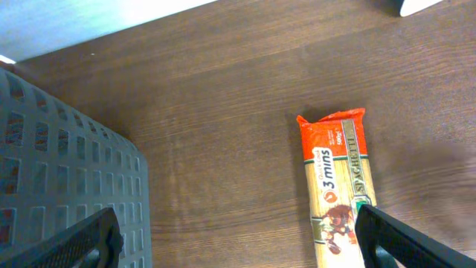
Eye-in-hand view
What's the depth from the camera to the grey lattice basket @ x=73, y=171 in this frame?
The estimated depth of the grey lattice basket @ x=73, y=171 from the camera is 22.9cm.
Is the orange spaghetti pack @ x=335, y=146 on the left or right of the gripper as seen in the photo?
The orange spaghetti pack @ x=335, y=146 is positioned to the gripper's right.
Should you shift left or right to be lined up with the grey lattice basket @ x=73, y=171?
From the hand's current position, the grey lattice basket @ x=73, y=171 is to the left.
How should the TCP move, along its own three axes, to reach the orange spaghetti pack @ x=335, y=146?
In the gripper's own frame, the offset from the fingertips to the orange spaghetti pack @ x=335, y=146 is 13.0cm right, 8.5cm down and 21.4cm forward.
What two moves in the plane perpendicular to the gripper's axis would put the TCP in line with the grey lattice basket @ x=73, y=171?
Aligning the claw with the grey lattice basket @ x=73, y=171 in gripper coordinates takes 15.8cm left and 6.1cm down.
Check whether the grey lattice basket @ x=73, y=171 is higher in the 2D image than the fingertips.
Yes.
